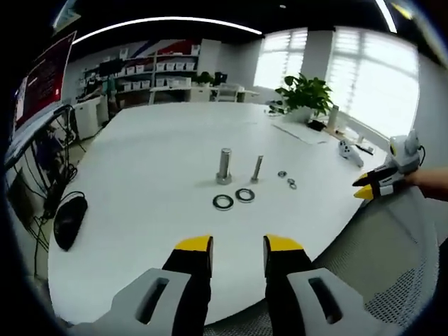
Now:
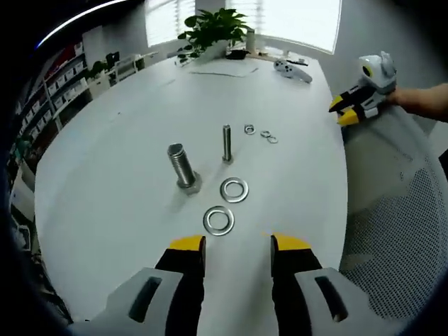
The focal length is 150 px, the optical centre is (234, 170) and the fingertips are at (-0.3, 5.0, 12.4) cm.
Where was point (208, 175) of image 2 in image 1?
[237, 181]
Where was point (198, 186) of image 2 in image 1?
[227, 182]
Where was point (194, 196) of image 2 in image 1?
[220, 186]
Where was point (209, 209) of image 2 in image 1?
[223, 195]
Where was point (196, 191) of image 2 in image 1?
[223, 183]
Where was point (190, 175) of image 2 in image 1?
[225, 171]
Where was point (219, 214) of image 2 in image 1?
[226, 200]
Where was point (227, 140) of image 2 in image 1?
[257, 165]
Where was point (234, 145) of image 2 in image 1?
[263, 175]
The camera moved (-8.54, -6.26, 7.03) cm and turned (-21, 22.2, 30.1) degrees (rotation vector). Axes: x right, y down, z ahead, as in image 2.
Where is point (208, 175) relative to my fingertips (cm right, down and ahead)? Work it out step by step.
In image 1: (237, 181)
Lens distortion: small
Without the rotation = (237, 181) rotated by (21, -22.2, -30.1) degrees = (168, 139)
Shift in x = 168 - 208 = -40 px
Pixels from centre = 168 - 234 = -66 px
Depth = (focal length * move right - pixels from centre * move ahead) / shift = (150 * (-8.54) - (-66) * 7.03) / (-40) = (-1281 - (-463.98)) / (-40) = -817.02 / (-40) = 20.4 cm
Right of the camera = (x - centre x) * depth / focal length = (208 - 234) * 20.4 / 150 = -3.5 cm
Down from the camera = (y - centre y) * depth / focal length = (175 - 170) * 20.4 / 150 = 0.7 cm
From the fingertips = (right, down, depth) - fingertips = (-3.5, 0.7, 20.4) - (-0.3, 5.0, 12.4) = (-3.2, -4.3, 8.0) cm
Is that point where the fingertips would close? no
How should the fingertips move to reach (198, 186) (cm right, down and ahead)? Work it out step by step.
In image 1: (227, 182)
Lens distortion: small
Without the rotation = (227, 182) rotated by (21, -22.2, -30.1) degrees = (158, 145)
Shift in y = 145 - 186 = -41 px
Pixels from centre = 145 - 170 = -25 px
Depth = (focal length * move down - pixels from centre * move ahead) / shift = (150 * (-6.26) - (-25) * 7.03) / (-41) = (-939 - (-175.75)) / (-41) = -763.25 / (-41) = 18.6 cm
Right of the camera = (x - centre x) * depth / focal length = (198 - 234) * 18.6 / 150 = -4.5 cm
Down from the camera = (y - centre y) * depth / focal length = (186 - 170) * 18.6 / 150 = 2.0 cm
From the fingertips = (right, down, depth) - fingertips = (-4.5, 2.0, 18.6) - (-0.3, 5.0, 12.4) = (-4.2, -3.0, 6.2) cm
Is that point where the fingertips would close? no
